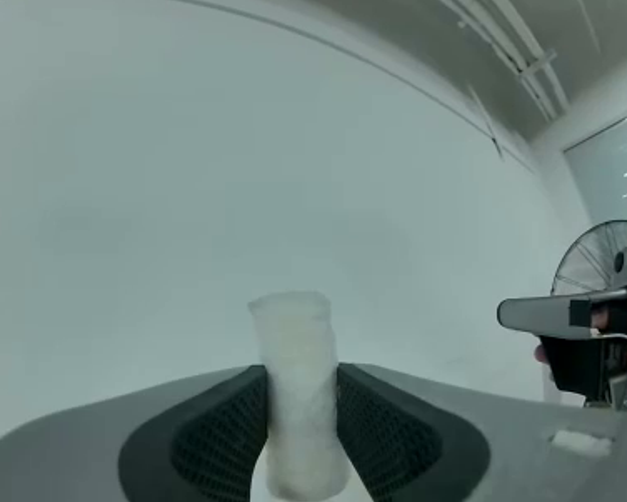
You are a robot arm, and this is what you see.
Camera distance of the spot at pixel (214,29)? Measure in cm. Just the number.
53.3
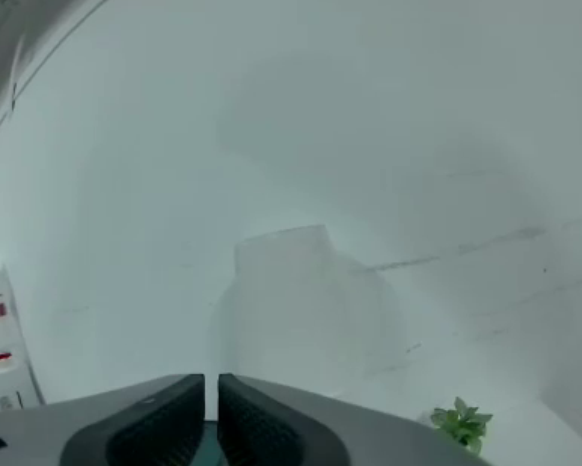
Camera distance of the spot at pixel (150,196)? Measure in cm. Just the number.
38.9
